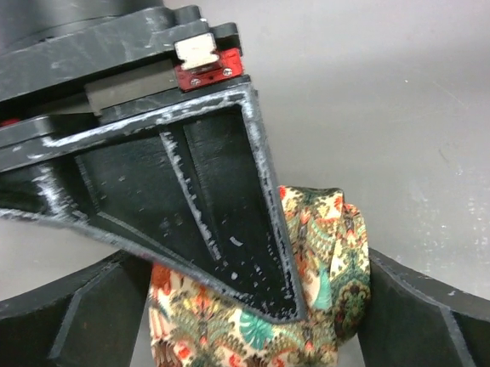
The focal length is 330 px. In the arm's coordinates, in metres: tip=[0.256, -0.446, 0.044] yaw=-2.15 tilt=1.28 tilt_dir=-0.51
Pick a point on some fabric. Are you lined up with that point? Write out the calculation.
Fabric: pixel (207, 339)
Going straight down, the gripper lands at: (245, 247)
Offset right in the picture ≈ -0.007 m
Offset up in the picture ≈ -0.038 m
Picture right, in the arm's axes = (cos(yaw), sin(yaw)) = (cos(-2.15), sin(-2.15)) = (-0.547, -0.837)
Picture up, in the arm's axes = (-sin(yaw), cos(yaw)) = (0.837, -0.547)
Move = offset right × picture right + offset up × picture up = -0.007 × (-0.547, -0.837) + (-0.038) × (0.837, -0.547) = (-0.028, 0.027) m
Target = tip + move = (0.256, -0.446) + (-0.028, 0.027) = (0.228, -0.419) m
Distance to move = √((-0.028)² + 0.027²) = 0.039 m
Lined up (within 0.02 m)? 0.039 ≥ 0.02, so no
